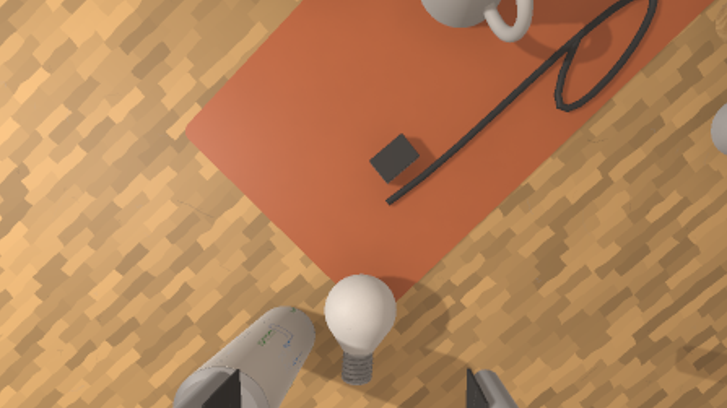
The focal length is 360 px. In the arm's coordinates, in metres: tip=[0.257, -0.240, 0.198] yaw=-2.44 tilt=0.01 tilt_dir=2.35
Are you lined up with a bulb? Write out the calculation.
Bulb: pixel (360, 322)
Going straight down, the gripper lands at: (377, 270)
Offset right in the image ≈ -0.012 m
Offset up in the image ≈ -0.029 m
Image right, in the arm's axes = (cos(yaw), sin(yaw)) = (cos(-2.44), sin(-2.44)) = (-0.764, -0.645)
Image up, in the arm's axes = (-sin(yaw), cos(yaw)) = (0.645, -0.764)
Move = offset right · image right + offset up · image up = -0.012 · (-0.764, -0.645) + (-0.029) · (0.645, -0.764) = (-0.010, 0.030) m
New position = tip + move = (0.257, -0.240) + (-0.010, 0.030) = (0.247, -0.210) m
Distance to move = √((-0.010)² + 0.030²) = 0.032 m
Lined up (within 0.02 m)? 0.032 ≥ 0.02, so no
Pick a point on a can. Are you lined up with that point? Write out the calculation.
Can: pixel (261, 369)
Going straight down, the gripper lands at: (377, 270)
Offset right in the image ≈ -0.065 m
Offset up in the image ≈ -0.040 m
Image right, in the arm's axes = (cos(yaw), sin(yaw)) = (cos(-2.44), sin(-2.44)) = (-0.764, -0.645)
Image up, in the arm's axes = (-sin(yaw), cos(yaw)) = (0.645, -0.764)
Move = offset right · image right + offset up · image up = -0.065 · (-0.764, -0.645) + (-0.040) · (0.645, -0.764) = (0.024, 0.072) m
New position = tip + move = (0.257, -0.240) + (0.024, 0.072) = (0.281, -0.168) m
Distance to move = √(0.024² + 0.072²) = 0.076 m
Lined up (within 0.02 m)? 0.076 ≥ 0.02, so no
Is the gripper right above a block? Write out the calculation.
Block: pixel (394, 158)
Going straight down, the gripper lands at: (377, 270)
Offset right in the image ≈ 0.014 m
Offset up in the image ≈ 0.096 m
Image right, in the arm's axes = (cos(yaw), sin(yaw)) = (cos(-2.44), sin(-2.44)) = (-0.764, -0.645)
Image up, in the arm's axes = (-sin(yaw), cos(yaw)) = (0.645, -0.764)
Move = offset right · image right + offset up · image up = 0.014 · (-0.764, -0.645) + 0.096 · (0.645, -0.764) = (0.051, -0.082) m
New position = tip + move = (0.257, -0.240) + (0.051, -0.082) = (0.308, -0.322) m
Distance to move = √(0.051² + (-0.082)²) = 0.097 m
Lined up (within 0.02 m)? 0.097 ≥ 0.02, so no
